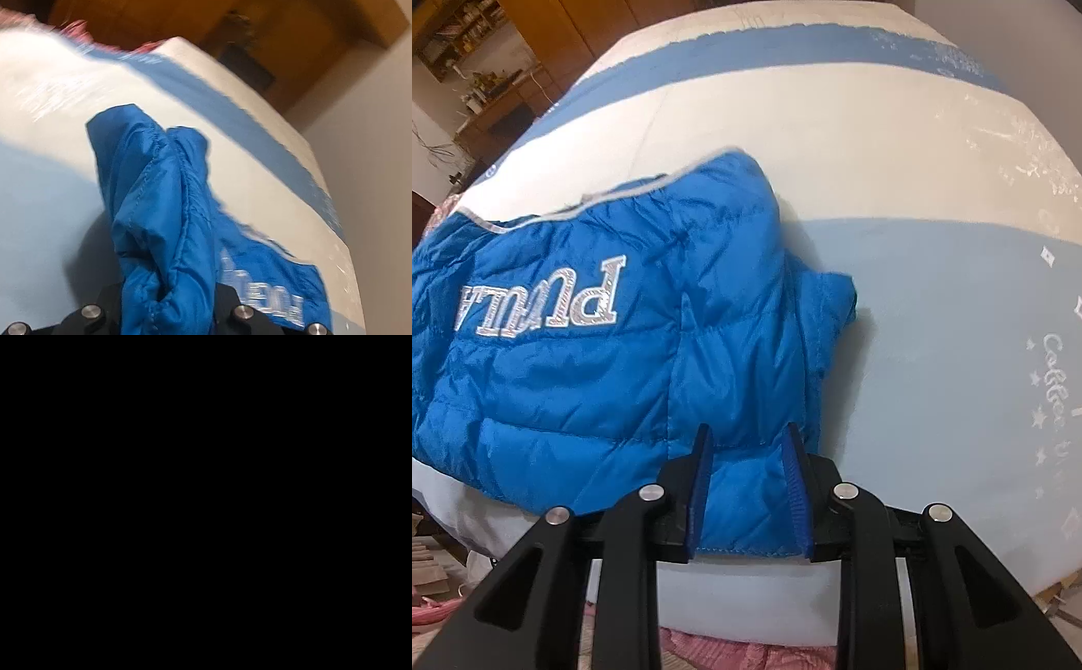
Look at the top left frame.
> Check the photo: how much farther is the spot at (131,67) than the spot at (134,271)? (in millimeters)
479
> For this image, is the jacket at (162,224) less than 40 mm away from the camera? Answer yes or no.
No
> In this image, is the spot at (138,86) over 210 mm away from the camera? Answer yes or no.
Yes
> Quick check: how far is the jacket at (162,224) from the spot at (131,67)? (in millimeters)
573
> Tell me: the spot at (314,302) or the spot at (16,208), which is nearer the camera?
spot at (16,208)
> If I'm looking through this camera, how far away is the spot at (292,178)? (in millimeters)
806
> Q: distance between the spot at (138,86) and the spot at (130,36)? (in millimeters)
1587
> how far away is the spot at (130,36) from the camera in this shot
(in millimeters)
1742
